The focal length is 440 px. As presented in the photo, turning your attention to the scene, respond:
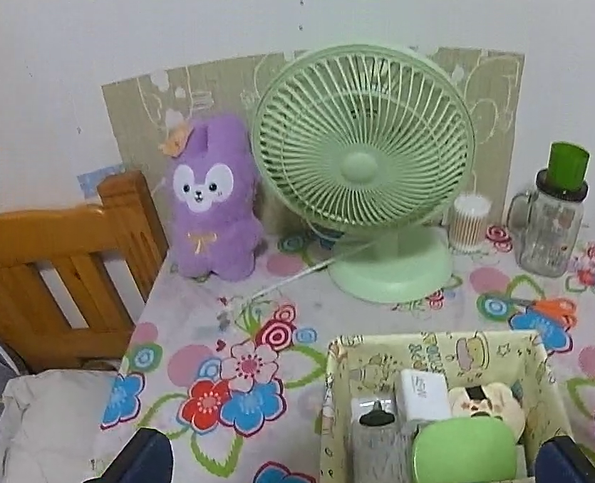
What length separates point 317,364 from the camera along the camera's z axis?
48.4 cm

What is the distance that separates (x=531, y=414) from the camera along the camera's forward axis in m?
0.333

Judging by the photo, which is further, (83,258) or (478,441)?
(83,258)

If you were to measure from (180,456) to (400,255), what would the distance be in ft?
1.248

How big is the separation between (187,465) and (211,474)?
0.030 metres

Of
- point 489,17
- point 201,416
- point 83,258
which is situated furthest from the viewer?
point 83,258

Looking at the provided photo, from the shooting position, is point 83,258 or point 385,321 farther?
point 83,258

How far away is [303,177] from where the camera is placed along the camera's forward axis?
430mm

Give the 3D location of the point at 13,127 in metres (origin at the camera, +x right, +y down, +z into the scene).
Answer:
(-0.476, -0.207, 0.606)

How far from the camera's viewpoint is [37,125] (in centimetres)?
60.7

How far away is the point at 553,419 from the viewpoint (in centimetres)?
29.0

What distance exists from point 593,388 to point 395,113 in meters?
0.367

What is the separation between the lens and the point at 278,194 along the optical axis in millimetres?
479

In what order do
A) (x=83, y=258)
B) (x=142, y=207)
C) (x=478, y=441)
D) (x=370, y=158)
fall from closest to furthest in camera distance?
(x=478, y=441) < (x=370, y=158) < (x=142, y=207) < (x=83, y=258)

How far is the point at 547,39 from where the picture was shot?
494mm

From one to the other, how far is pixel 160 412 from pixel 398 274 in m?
0.344

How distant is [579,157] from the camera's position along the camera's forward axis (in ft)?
1.479

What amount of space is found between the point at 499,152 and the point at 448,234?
15.1 cm

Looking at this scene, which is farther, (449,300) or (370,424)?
(449,300)

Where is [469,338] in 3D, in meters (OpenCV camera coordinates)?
(0.154, 0.085, 0.365)

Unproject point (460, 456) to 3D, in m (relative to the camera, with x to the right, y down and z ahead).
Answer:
(0.128, 0.170, 0.301)

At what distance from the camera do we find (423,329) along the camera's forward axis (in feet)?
1.648

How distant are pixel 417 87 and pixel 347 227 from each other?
173 millimetres
